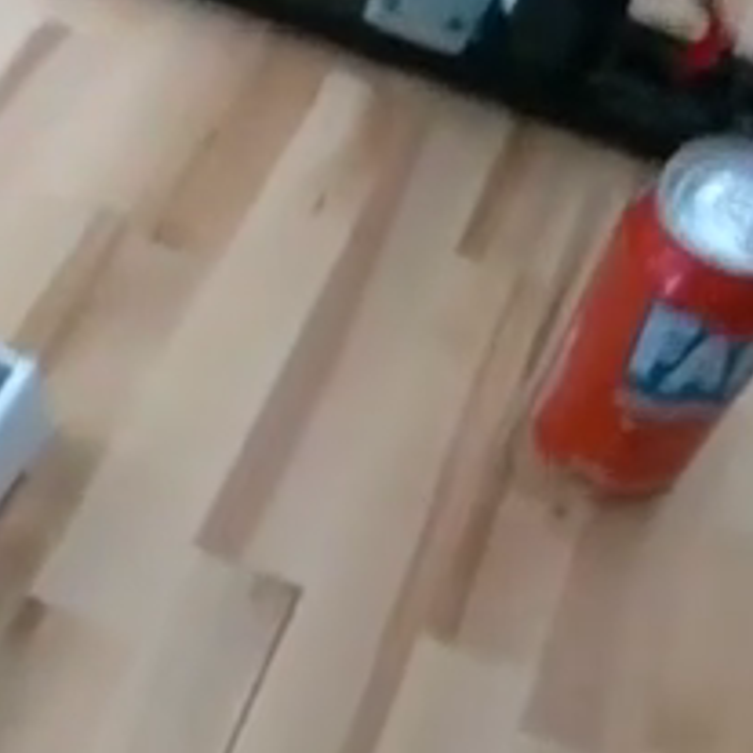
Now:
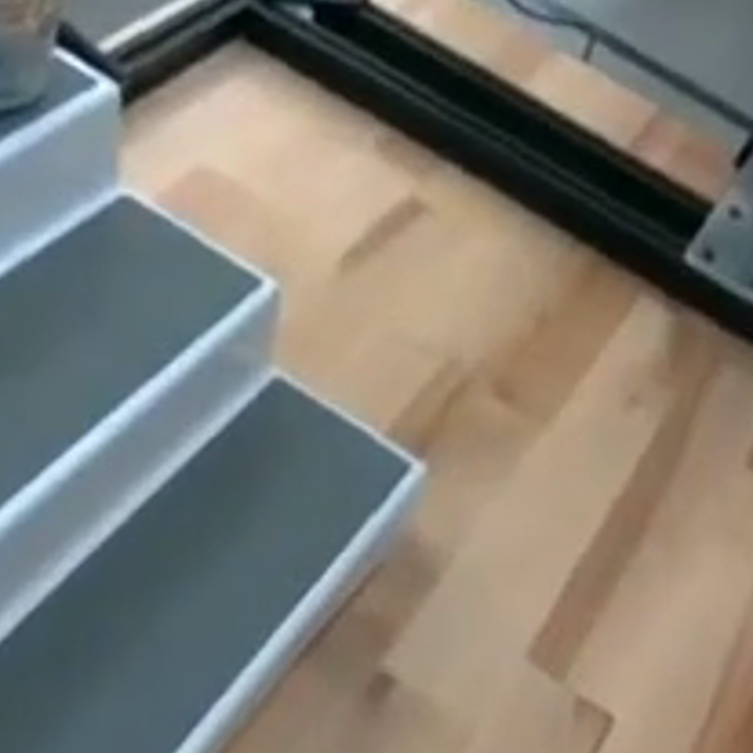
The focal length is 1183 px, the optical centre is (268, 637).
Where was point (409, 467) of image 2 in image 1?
[11, 370]
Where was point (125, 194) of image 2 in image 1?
out of view
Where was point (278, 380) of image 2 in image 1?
out of view
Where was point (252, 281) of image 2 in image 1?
out of view
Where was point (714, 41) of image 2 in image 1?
out of view
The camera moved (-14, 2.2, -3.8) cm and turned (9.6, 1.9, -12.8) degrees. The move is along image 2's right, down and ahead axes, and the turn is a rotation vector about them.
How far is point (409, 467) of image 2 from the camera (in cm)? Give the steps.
In image 1: (11, 370)
Lens distortion: small
Without the rotation = (11, 370) rotated by (-9.6, -1.9, 12.8) degrees = (20, 517)
Disparity in x = 20 - 409 = -389 px
Pixels from centre = 20 - 268 = -248 px
Depth = (focal length · move right - pixels from centre · move ahead) / disparity = (1183 · (-14) - (-248) · (-3.8)) / (-389) = (-16562 - 942.4) / (-389) = -17504.4 / (-389) = 45.0 cm
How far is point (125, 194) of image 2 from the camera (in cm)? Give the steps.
In image 1: out of view, so can't triangulate
Depth by eye ≈ 44.0 cm
